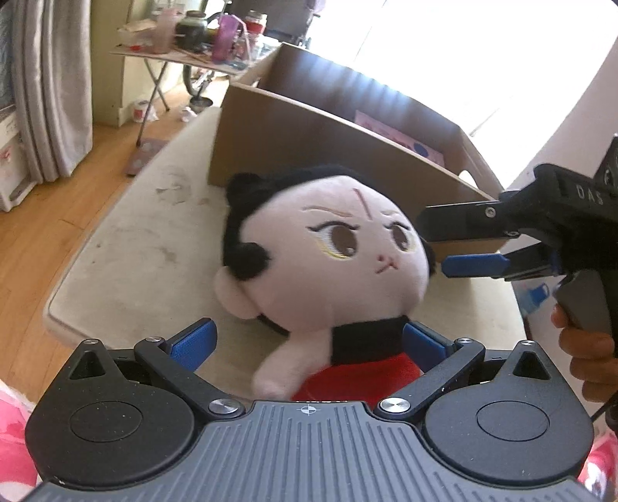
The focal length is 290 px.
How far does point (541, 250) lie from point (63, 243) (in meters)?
1.05

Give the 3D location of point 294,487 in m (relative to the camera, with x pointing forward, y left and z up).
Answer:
(0.040, 0.004, -0.040)

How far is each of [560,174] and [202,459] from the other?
0.537 feet

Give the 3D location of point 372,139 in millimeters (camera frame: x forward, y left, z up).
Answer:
(248, -52, 107)

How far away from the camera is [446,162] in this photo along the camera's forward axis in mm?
493

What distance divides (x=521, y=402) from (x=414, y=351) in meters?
0.07

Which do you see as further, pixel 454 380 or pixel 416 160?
pixel 416 160

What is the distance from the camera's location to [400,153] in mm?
254

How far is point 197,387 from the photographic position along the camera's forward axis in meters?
0.07

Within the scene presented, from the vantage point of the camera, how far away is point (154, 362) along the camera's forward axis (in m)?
0.08

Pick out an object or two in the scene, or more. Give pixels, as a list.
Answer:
- plush doll [325,255]
- table [128,270]

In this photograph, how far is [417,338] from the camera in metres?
0.12

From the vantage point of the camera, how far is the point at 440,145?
0.48m

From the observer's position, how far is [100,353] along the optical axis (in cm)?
7.5

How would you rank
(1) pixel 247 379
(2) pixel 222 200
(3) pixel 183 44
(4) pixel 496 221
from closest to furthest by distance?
(4) pixel 496 221 → (1) pixel 247 379 → (2) pixel 222 200 → (3) pixel 183 44

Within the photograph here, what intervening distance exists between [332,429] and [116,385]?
0.06 meters

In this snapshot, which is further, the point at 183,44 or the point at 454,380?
the point at 183,44

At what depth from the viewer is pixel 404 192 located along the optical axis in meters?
0.28
